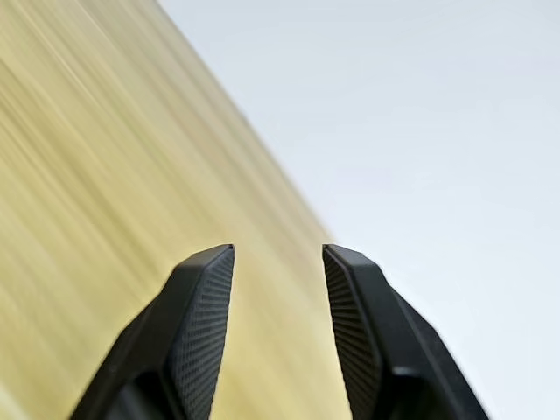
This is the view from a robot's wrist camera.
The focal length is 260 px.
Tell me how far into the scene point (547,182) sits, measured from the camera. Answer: 19.2in
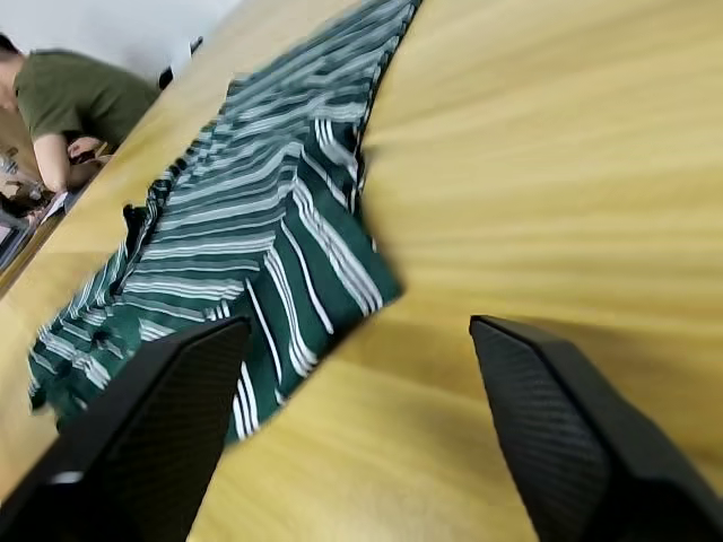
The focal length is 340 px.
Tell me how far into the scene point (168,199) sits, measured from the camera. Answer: 14.6in
